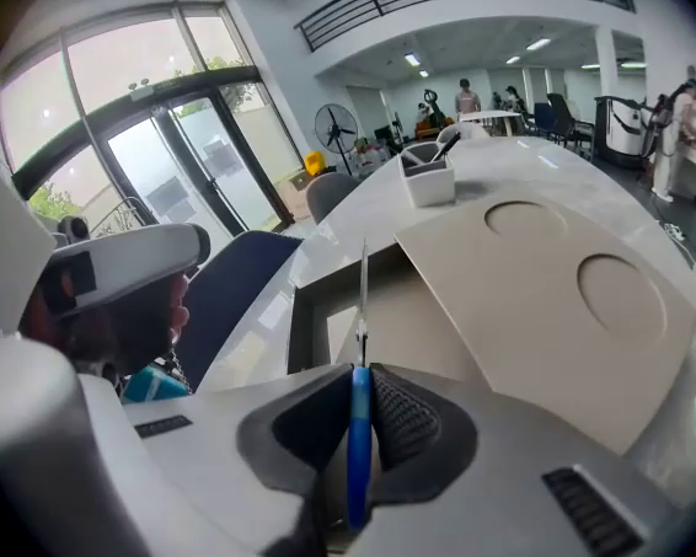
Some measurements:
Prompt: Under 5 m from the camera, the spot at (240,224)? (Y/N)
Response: Y

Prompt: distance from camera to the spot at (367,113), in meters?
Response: I'd say 4.298 m.

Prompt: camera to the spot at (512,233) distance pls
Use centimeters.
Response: I'd estimate 12.7 cm.

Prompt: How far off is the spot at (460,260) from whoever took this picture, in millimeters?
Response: It's 134 mm away.

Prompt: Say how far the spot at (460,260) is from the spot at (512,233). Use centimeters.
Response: Around 6.1 cm, point to point.

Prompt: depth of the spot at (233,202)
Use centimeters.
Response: That's 216.0 cm.

